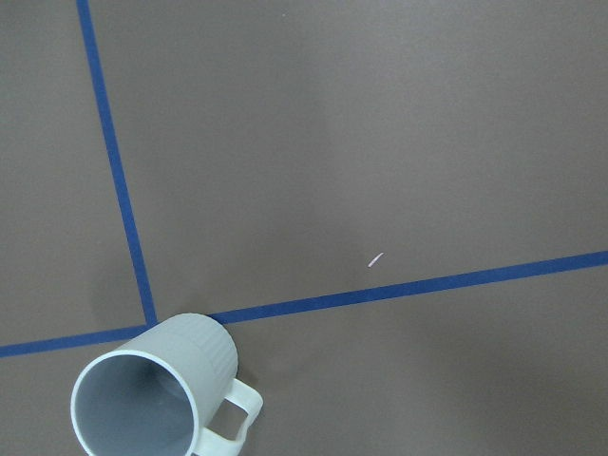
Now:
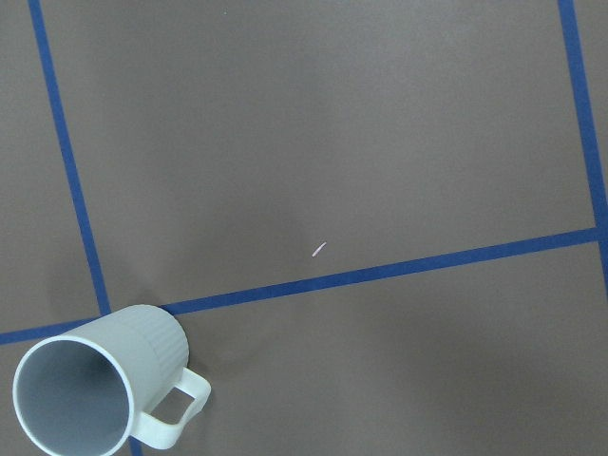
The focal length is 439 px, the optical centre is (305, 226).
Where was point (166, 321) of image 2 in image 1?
[217, 331]
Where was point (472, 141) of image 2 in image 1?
[538, 150]
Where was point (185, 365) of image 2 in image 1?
[235, 375]
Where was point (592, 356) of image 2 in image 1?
out of view
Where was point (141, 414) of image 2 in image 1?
[203, 430]
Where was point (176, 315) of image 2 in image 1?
[225, 325]
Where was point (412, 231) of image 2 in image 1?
[473, 242]
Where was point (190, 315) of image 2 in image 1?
[239, 325]
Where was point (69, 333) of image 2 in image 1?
[129, 347]
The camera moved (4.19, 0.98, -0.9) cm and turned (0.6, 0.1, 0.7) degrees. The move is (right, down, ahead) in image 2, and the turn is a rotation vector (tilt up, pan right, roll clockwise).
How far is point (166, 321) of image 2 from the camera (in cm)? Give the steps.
Same point in image 1: (217, 331)
Lens distortion: small
Without the rotation = (217, 331) rotated by (-0.6, -0.1, -0.7) degrees = (217, 337)
Parallax in x = 217 - 166 = 51 px
Pixels from centre = 217 - 305 = -88 px
Depth = (focal length * move right - pixels from centre * move ahead) / parallax = (439 * 4.19 - (-88) * (-0.9)) / 51 = (1839.41 - 79.2) / 51 = 1760.21 / 51 = 34.5 cm
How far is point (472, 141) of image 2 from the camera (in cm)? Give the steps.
Same point in image 1: (538, 150)
Lens distortion: small
Without the rotation = (538, 150) rotated by (-0.6, -0.1, -0.7) degrees = (536, 152)
Parallax in x = 536 - 472 = 64 px
Pixels from centre = 536 - 305 = 231 px
Depth = (focal length * move right - pixels from centre * move ahead) / parallax = (439 * 4.19 - 231 * (-0.9)) / 64 = (1839.41 - (-207.9)) / 64 = 2047.31 / 64 = 32.0 cm
